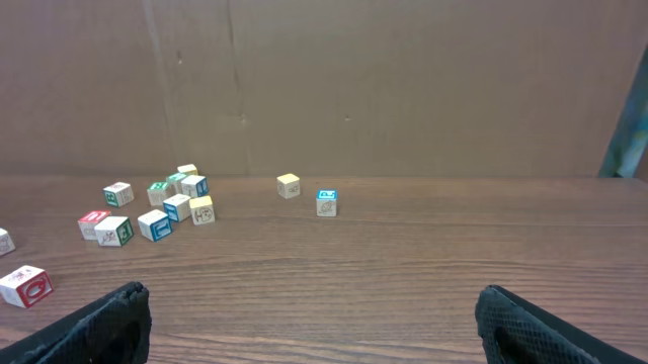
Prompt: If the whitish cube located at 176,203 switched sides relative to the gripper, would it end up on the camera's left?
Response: no

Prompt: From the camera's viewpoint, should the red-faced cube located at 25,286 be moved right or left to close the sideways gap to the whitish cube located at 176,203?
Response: right

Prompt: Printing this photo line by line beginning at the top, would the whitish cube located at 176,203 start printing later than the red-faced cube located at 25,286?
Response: no

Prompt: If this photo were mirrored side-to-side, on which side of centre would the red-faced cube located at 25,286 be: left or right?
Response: right

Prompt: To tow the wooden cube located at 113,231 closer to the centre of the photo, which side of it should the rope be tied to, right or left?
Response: right

